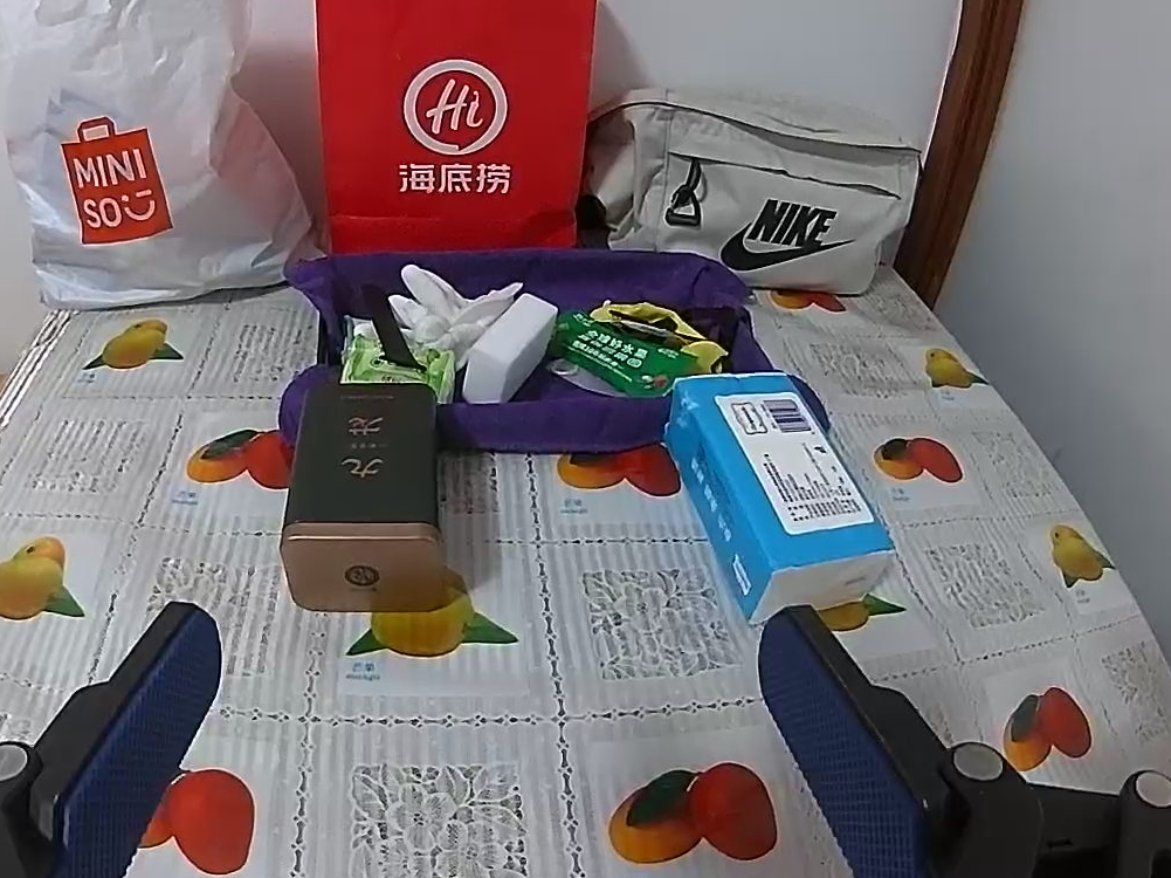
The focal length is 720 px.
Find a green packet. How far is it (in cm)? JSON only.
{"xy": [362, 364], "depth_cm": 48.0}
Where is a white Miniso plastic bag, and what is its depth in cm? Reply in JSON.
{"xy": [153, 179], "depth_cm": 48.7}
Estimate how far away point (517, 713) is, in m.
0.336
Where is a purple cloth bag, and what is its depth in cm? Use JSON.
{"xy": [550, 417], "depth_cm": 46.1}
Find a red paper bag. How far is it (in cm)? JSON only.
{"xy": [453, 73], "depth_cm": 54.2}
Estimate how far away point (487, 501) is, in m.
0.446
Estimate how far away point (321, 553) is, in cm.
34.4
